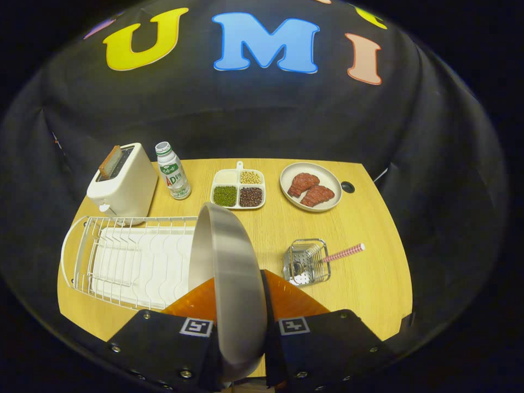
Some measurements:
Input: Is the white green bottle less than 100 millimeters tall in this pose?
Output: No.
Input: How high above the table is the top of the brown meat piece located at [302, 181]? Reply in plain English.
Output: Its top is 23 millimeters up.
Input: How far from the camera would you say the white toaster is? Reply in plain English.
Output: Roughly 366 millimeters from the viewpoint.
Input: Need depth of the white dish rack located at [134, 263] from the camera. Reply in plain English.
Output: It's about 362 millimeters away.
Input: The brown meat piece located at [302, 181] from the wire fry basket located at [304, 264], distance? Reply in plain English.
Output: The distance is about 288 millimeters.
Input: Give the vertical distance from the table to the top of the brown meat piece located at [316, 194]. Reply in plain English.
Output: It reaches 21 millimeters.
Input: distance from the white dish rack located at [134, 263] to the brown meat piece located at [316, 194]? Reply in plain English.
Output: ~545 millimeters
